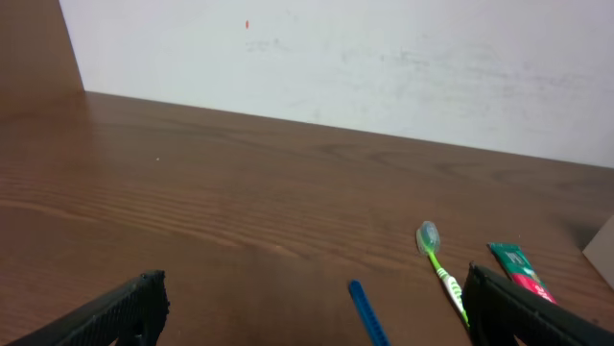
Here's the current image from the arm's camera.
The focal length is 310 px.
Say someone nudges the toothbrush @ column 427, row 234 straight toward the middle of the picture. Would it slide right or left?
left

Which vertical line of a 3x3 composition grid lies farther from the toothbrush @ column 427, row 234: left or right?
left

